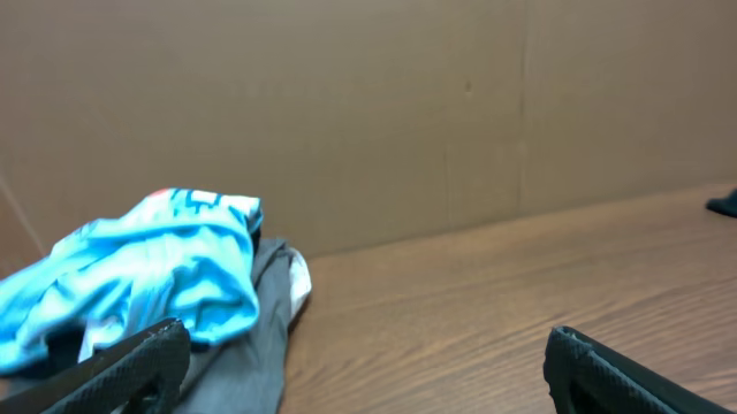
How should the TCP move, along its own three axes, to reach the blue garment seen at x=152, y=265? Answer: Go 7.4 inches to the left, 4.5 inches down and 7.7 inches forward.
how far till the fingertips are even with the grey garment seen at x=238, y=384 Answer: The grey garment seen at x=238, y=384 is 6.7 inches ahead.
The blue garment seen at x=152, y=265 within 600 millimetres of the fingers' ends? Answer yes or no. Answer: yes
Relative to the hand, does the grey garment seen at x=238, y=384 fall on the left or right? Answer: Hmm, left.
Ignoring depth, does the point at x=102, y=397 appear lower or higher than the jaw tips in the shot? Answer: The point at x=102, y=397 is lower in the shot.
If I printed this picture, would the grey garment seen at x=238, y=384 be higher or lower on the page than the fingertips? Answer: The grey garment seen at x=238, y=384 is lower in the picture.
